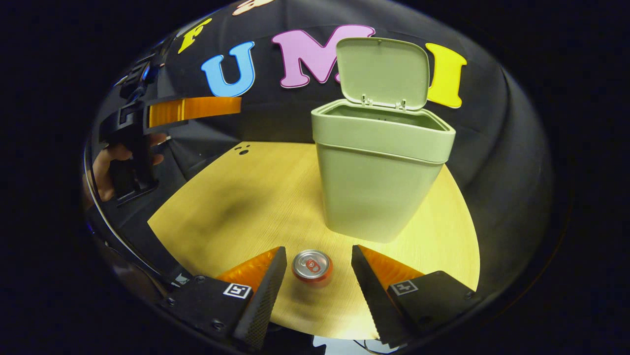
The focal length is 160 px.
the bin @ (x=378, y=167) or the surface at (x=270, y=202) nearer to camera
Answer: The bin @ (x=378, y=167) is in front.
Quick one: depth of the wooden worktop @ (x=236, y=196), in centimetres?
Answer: About 46.3 centimetres.
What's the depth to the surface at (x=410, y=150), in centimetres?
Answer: Depth: 14.8 centimetres.
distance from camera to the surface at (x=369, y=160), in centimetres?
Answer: 18.2 centimetres or so.
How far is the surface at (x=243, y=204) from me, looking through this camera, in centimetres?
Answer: Roughly 43.2 centimetres from the viewpoint.
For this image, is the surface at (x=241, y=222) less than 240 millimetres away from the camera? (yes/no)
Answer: No.
